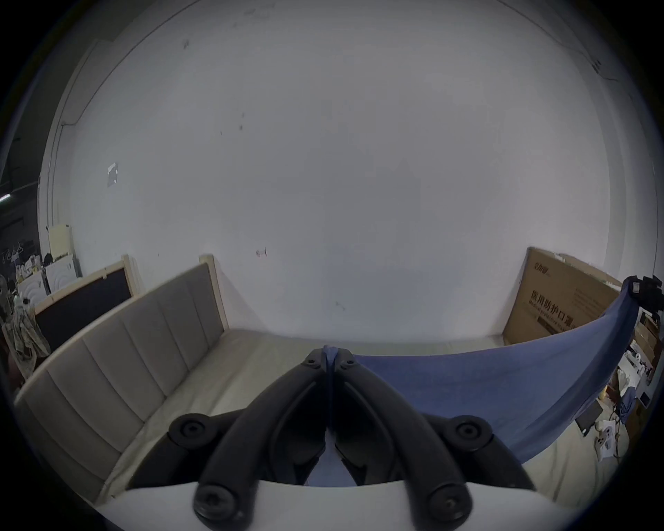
Input: Between the spot at (390,328) and the spot at (389,215), which is further from where the shot was taken? Use a full sentence.
Output: Between the spot at (389,215) and the spot at (390,328), the more distant from the lens is the spot at (390,328).
Input: Estimate the real-world distance between the spot at (314,232) and the spot at (355,228). Use millimetres. Use a full sentence.
Output: In the real scene, the spot at (314,232) and the spot at (355,228) are separated by 155 mm, point to point.
Input: Taking depth into account, what's the distance between the spot at (389,215) and the spot at (302,94), in millimetres? Use a full sentence.
Output: The distance of the spot at (389,215) from the spot at (302,94) is about 589 mm.
Input: Report the depth value at the spot at (303,341). Use millimetres. Use a full sentence.
Output: The camera depth at the spot at (303,341) is 838 mm.
Input: Is the spot at (355,228) at less than 480 mm from the camera?
Output: No.
Input: Please compute the straight-line distance between the spot at (390,328) and the spot at (402,311). Use millimetres. Use a full sentence.
Output: The 3D distance between the spot at (390,328) and the spot at (402,311) comes to 95 mm.
Input: distance from camera to the spot at (302,94), in millimetres? Use a full sentence.
Output: From the viewpoint of this photo, the spot at (302,94) is 565 mm away.
